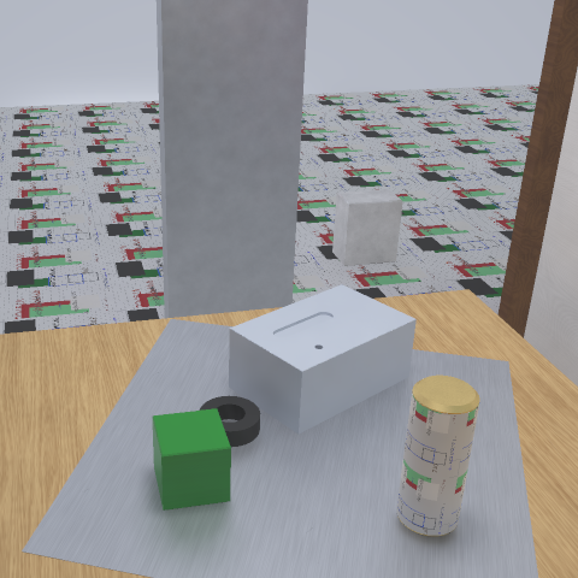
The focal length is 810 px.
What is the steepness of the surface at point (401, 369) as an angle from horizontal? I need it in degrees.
90°
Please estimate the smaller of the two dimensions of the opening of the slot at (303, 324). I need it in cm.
2 cm
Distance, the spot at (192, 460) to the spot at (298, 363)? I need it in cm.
16 cm
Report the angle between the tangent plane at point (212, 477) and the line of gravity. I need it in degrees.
0°
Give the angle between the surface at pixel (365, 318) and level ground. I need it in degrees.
0°
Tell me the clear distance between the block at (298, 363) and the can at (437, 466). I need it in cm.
13 cm
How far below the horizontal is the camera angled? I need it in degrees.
26°
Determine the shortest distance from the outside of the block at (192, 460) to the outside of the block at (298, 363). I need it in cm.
9 cm
